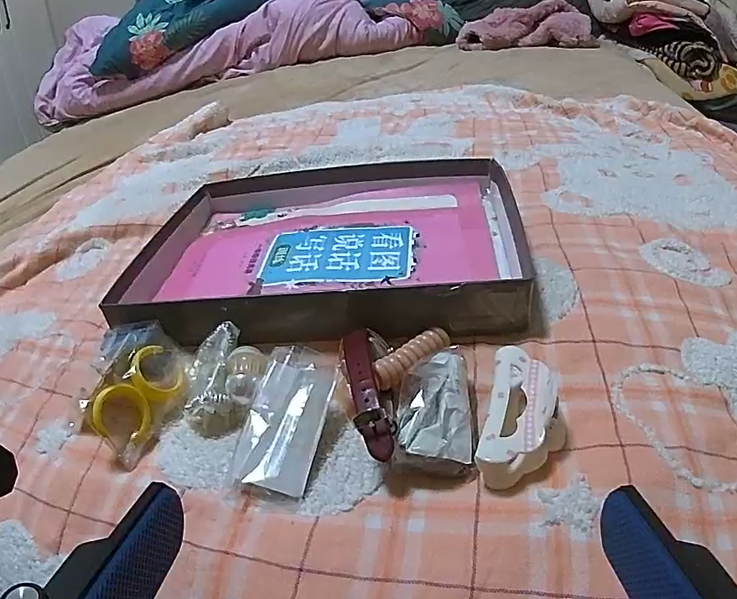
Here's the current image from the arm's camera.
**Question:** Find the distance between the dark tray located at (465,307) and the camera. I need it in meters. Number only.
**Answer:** 0.312

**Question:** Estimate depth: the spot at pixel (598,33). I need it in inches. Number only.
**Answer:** 65.3

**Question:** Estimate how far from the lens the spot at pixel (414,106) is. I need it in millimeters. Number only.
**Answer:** 818

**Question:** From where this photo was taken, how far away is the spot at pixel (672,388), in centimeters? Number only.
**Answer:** 25.6

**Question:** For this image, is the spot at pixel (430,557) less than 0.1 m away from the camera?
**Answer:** No.

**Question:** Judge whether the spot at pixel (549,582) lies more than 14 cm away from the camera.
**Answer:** Yes.

